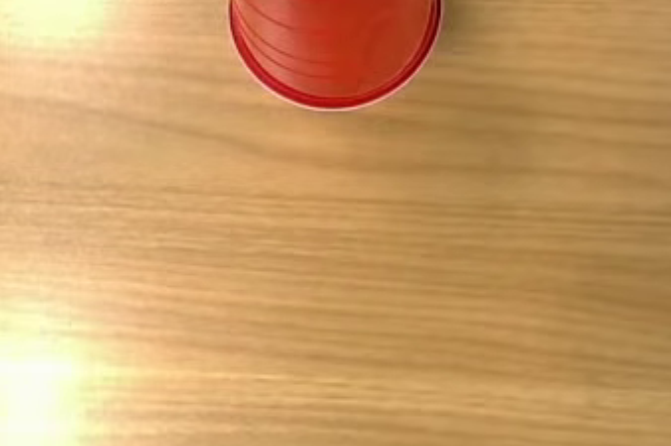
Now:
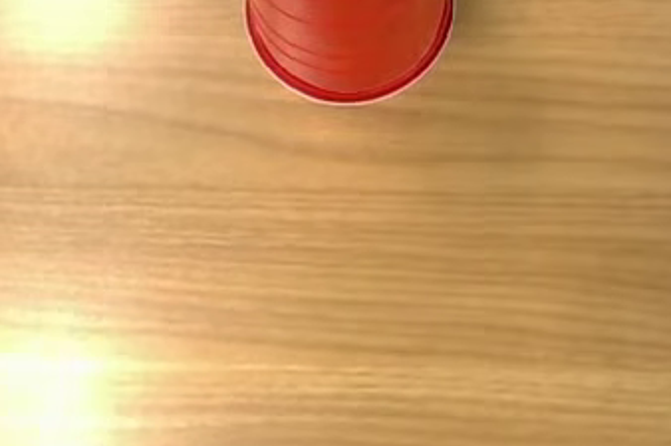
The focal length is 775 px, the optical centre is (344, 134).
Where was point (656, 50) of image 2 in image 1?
[643, 64]
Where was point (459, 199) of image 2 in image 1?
[441, 209]
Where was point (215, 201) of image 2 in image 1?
[192, 204]
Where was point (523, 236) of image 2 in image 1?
[504, 249]
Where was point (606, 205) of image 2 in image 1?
[589, 219]
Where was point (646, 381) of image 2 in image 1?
[623, 398]
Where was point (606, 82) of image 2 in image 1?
[592, 94]
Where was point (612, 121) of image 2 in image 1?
[597, 135]
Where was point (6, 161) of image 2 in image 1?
out of view
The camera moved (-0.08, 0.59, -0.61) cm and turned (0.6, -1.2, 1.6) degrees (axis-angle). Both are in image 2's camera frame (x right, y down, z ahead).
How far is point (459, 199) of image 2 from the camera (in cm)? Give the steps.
In image 1: (441, 209)
Lens distortion: small
Without the rotation = (441, 209) rotated by (-0.6, 1.2, -1.6) degrees = (460, 214)
Parallax in y = 214 − 199 = 15 px
Pixels from centre = 214 − 134 = 80 px
Depth = (focal length × move down − pixels from centre × move ahead) ÷ parallax = (775 × 0.59 − 80 × (-0.61)) ÷ 15 = (457.25 − (-48.8)) ÷ 15 = 506.05 ÷ 15 = 33.7 cm
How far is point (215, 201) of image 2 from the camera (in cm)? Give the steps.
In image 1: (192, 204)
Lens distortion: small
Without the rotation = (192, 204) rotated by (-0.6, 1.2, -1.6) degrees = (211, 216)
Parallax in y = 216 − 201 = 15 px
Pixels from centre = 216 − 134 = 82 px
Depth = (focal length × move down − pixels from centre × move ahead) ÷ parallax = (775 × 0.59 − 82 × (-0.61)) ÷ 15 = (457.25 − (-50.02)) ÷ 15 = 507.27 ÷ 15 = 33.8 cm
